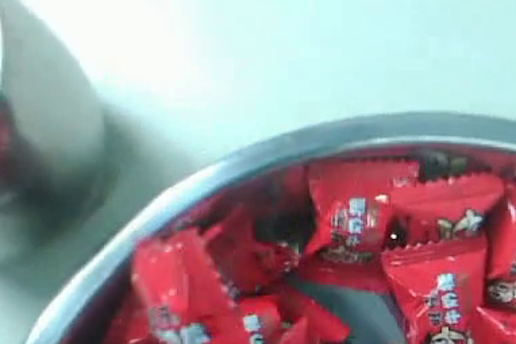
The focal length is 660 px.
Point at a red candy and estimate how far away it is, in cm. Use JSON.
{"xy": [436, 279], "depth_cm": 18.1}
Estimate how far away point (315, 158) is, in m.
0.17
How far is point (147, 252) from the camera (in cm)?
17.0
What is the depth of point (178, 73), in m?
0.22
